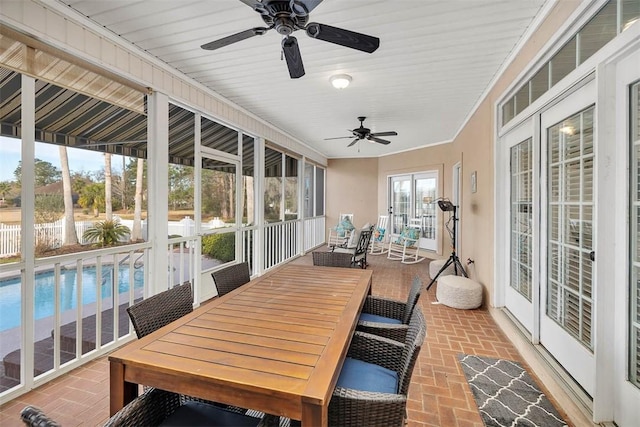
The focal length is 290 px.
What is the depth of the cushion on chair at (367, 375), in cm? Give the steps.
Edges: (340, 372), (398, 382)
True span ≈ 30.9 cm
Span in the image = sqrt((398 - 340)^2 + (382 - 372)^2) = 59 px
Depth = focal length * true span / span in the image = 290 * 30.9 / 59 = 151.9 cm
